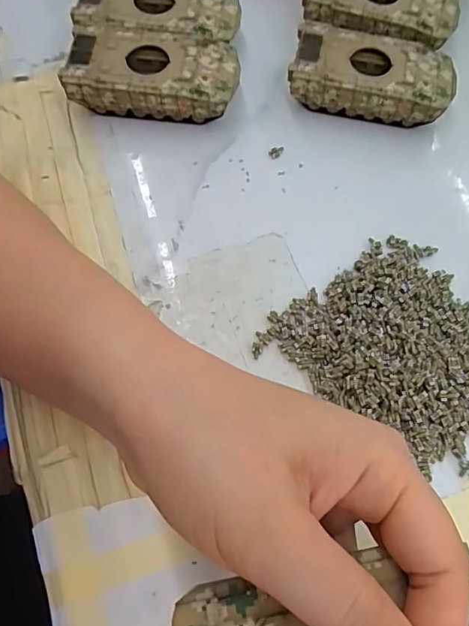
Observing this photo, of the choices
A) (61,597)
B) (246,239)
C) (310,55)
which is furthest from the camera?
(310,55)

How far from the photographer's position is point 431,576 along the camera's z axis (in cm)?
12.3

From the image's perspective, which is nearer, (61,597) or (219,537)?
(219,537)

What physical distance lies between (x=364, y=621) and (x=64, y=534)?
145 millimetres

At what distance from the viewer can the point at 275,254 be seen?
0.270 meters

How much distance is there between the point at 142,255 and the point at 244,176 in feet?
0.258

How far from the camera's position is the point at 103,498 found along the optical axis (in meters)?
0.208

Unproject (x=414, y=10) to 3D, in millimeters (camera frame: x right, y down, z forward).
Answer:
(115, -188, 320)

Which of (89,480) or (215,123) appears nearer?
(89,480)

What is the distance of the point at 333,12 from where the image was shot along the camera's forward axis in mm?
326

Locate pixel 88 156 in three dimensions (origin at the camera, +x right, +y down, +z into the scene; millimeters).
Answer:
(-84, -89, 303)

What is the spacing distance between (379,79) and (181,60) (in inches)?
4.56

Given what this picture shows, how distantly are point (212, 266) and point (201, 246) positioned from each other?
0.049ft

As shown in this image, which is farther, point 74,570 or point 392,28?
point 392,28

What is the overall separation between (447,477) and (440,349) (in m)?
0.064

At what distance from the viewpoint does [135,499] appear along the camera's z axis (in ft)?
0.679

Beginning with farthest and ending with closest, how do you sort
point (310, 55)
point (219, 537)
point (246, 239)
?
point (310, 55) > point (246, 239) > point (219, 537)

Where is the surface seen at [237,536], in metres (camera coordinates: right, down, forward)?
(0.001, 0.055, 0.111)

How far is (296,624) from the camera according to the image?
122 mm

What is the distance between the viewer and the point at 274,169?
0.297 m

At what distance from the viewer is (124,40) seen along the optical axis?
0.313 m

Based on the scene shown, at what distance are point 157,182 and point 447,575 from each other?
25.0 cm

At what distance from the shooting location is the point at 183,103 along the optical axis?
0.969 feet
